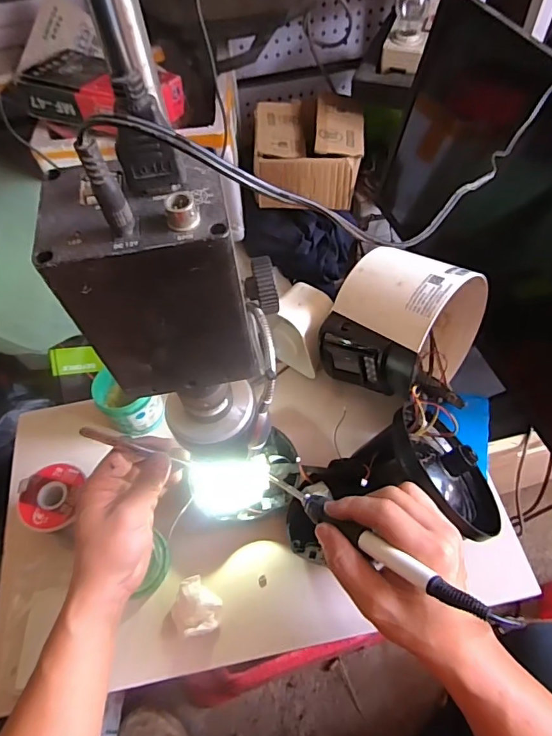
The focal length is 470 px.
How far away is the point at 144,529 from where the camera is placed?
1.277ft

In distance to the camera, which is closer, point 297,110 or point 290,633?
point 290,633

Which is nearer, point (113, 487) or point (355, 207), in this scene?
point (113, 487)

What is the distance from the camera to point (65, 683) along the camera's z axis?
34.6 centimetres

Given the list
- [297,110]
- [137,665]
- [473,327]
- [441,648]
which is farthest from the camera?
[297,110]

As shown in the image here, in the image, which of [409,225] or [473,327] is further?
[409,225]

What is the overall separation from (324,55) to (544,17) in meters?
0.552

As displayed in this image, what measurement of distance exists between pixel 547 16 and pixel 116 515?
101.7 centimetres

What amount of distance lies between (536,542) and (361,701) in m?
0.420

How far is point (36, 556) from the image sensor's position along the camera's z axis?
1.522 ft

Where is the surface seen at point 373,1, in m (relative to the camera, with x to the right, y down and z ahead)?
(0.233, -0.871, 1.139)

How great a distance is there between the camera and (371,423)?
51.7 cm

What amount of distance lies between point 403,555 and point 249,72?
1.254 m

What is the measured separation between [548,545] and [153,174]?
958mm

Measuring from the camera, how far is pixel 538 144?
1392mm

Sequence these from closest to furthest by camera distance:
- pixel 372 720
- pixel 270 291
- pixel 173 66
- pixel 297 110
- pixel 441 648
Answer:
1. pixel 441 648
2. pixel 270 291
3. pixel 372 720
4. pixel 173 66
5. pixel 297 110

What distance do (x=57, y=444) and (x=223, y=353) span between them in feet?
1.349

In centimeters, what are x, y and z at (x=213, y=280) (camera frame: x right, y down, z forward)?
(-2.3, -3.2, 17.5)

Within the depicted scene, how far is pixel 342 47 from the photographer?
1197mm

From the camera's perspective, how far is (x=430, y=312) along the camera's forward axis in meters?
0.416

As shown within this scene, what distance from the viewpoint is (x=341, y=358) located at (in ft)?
1.594

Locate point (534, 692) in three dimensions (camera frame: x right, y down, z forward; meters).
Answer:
(0.177, 0.223, 0.318)

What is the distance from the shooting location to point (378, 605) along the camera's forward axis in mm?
307
